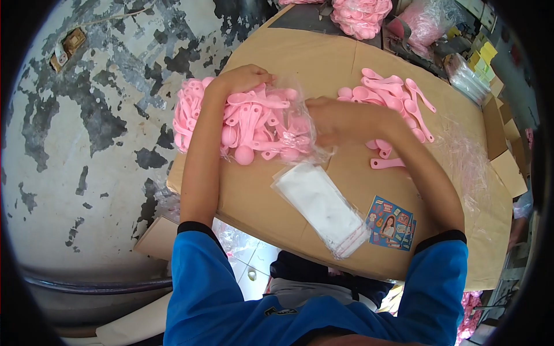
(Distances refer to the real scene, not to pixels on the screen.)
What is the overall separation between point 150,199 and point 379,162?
1092mm

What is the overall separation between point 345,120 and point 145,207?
107.4cm

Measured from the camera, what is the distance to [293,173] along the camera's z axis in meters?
0.32

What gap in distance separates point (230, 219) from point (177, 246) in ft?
0.38

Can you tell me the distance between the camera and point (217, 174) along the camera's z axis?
304 millimetres

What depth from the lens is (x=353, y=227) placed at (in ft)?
0.87

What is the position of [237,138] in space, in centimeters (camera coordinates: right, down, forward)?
(-6.7, -5.9, 32.4)

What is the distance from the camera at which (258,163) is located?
33.7cm

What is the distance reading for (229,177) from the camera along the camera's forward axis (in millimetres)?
338

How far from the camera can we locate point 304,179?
30.8 centimetres

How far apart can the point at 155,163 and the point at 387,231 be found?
103.5cm

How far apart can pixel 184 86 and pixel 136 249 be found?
1041mm

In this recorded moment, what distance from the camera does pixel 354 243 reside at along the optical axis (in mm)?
256

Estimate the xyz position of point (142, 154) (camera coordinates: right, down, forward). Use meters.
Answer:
(-0.660, -0.078, 0.714)

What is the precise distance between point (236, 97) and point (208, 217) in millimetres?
221

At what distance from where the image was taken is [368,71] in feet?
1.12

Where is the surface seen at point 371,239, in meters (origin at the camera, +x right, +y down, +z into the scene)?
(0.169, 0.120, 0.254)

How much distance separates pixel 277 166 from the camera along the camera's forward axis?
32.8 centimetres
